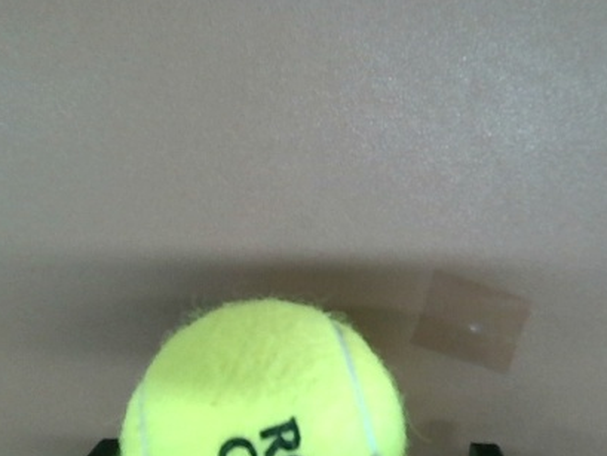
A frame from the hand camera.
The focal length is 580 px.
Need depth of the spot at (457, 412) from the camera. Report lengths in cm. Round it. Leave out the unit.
16
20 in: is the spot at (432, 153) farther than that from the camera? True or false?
false
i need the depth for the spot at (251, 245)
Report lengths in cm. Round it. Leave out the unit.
17
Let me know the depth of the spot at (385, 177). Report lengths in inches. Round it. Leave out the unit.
7
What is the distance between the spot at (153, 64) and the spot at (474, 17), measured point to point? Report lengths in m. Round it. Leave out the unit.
0.09
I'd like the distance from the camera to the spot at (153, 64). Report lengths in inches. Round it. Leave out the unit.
7
